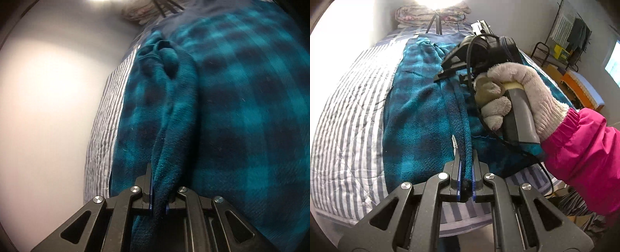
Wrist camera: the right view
**Question:** What's the distance from my viewpoint to point x=437, y=189 (inches)? Leave out the unit.
**Answer:** 2.5

**Question:** Work out how far the blue checked garment @ x=418, y=120 is from the camera's viewpoint. In inches, please. Leave out the unit.
**Answer:** 6.7

**Question:** Next: point x=381, y=160 or point x=535, y=55, which is closer to the camera?
**Answer:** point x=381, y=160

**Question:** How far off is point x=538, y=103 from whoever took this picture (inches)? Leave out the unit.
**Answer:** 4.6

**Question:** How far is point x=540, y=49 from me, looking through this camera (inches)? Leave out the unit.
**Answer:** 56.3

**Question:** Can you see whether point x=382, y=122 or point x=432, y=60 is farther from the camera?
**Answer:** point x=432, y=60

**Question:** Using depth, how far is point x=538, y=103 from the blue checked garment @ x=418, y=120 (inches)? Leave out the unit.
**Answer:** 6.5

**Question:** Estimate, in the real 3D scene, the distance from point x=437, y=189 to point x=535, y=55. In inches, please. Leave out the unit.
**Answer:** 95.9

